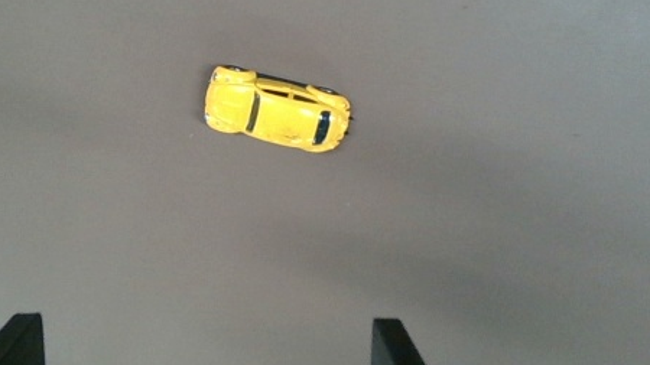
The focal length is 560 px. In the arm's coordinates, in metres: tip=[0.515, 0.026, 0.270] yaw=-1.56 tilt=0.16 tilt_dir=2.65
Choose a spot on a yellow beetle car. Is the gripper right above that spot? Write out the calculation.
Yellow beetle car: at (269, 108)
Going straight down, the gripper lands at: (256, 124)
Offset right in the picture ≈ 0.009 m
Offset up in the picture ≈ 0.012 m
Picture right, in the arm's axes = (cos(yaw), sin(yaw)) = (cos(-1.56), sin(-1.56)) = (0.011, -1.000)
Picture up, in the arm's axes = (-sin(yaw), cos(yaw)) = (1.000, 0.011)
Move = offset right · picture right + offset up · picture up = 0.009 · (0.011, -1.000) + 0.012 · (1.000, 0.011) = (0.012, -0.009) m
New position = tip + move = (0.515, 0.026) + (0.012, -0.009) = (0.527, 0.017) m
Length of the move = √(0.012² + (-0.009)²) = 0.015 m
Lined up (within 0.02 m)? 0.015 < 0.02, so yes
